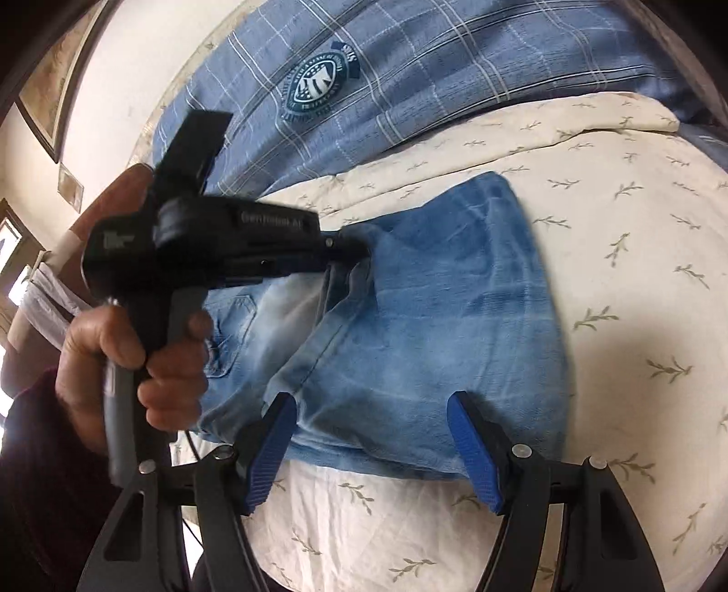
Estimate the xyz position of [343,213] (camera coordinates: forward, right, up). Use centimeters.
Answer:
(32.5, -3.1, 13.1)

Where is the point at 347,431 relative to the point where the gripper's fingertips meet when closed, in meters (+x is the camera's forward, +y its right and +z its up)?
(0.010, -0.012, -0.022)

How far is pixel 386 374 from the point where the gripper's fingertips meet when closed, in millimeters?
25

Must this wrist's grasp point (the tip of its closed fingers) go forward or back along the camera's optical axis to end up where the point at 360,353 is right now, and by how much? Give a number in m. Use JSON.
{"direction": "forward", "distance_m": 0.036}

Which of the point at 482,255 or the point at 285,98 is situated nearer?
the point at 482,255

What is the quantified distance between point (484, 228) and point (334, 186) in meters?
0.309

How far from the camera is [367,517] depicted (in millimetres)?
123

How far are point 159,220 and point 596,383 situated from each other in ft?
0.670

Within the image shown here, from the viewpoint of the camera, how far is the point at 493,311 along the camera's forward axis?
127 millimetres

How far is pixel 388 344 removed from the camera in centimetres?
15.9

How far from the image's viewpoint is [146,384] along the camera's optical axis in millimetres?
102

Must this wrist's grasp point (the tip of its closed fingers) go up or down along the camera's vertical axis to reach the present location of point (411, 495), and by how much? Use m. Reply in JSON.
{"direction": "down", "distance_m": 0.051}

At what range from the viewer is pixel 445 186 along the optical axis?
0.786 ft

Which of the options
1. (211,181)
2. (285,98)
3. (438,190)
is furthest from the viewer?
(211,181)

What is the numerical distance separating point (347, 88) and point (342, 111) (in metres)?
0.040

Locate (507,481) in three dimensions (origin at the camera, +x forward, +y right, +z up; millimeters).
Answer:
(63, 40, -46)

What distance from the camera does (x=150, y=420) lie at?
100 mm

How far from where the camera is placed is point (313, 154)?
0.387 m

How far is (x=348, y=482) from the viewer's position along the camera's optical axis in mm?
140

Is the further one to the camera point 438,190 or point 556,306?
point 438,190

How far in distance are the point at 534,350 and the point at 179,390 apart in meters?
0.171

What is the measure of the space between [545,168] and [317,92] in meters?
0.335

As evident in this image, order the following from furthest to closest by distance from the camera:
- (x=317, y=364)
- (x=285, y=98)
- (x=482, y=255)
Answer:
(x=285, y=98), (x=317, y=364), (x=482, y=255)

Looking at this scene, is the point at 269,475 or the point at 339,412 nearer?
the point at 269,475

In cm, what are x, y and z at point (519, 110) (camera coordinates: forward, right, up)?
(22.0, 17.6, 24.4)

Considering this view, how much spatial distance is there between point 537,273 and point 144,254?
0.181m

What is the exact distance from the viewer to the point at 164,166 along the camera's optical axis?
9.2 centimetres
